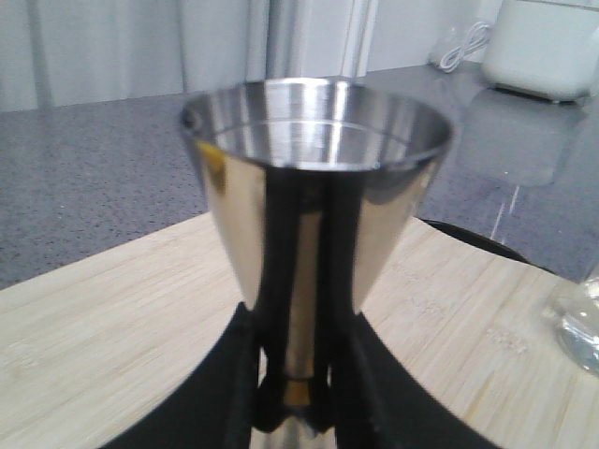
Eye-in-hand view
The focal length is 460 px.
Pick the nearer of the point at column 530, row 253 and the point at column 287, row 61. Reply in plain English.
Of the point at column 530, row 253 and the point at column 287, row 61, the one in front from the camera's view is the point at column 530, row 253.
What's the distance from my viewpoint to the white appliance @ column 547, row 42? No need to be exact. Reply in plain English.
The camera is separated from the white appliance @ column 547, row 42 by 32 inches.
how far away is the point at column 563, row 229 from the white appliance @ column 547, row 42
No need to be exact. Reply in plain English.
The estimated distance from the point at column 563, row 229 to the white appliance @ column 547, row 42 is 23 inches.
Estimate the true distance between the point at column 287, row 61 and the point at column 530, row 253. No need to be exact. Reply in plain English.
The point at column 287, row 61 and the point at column 530, row 253 are 22 inches apart.
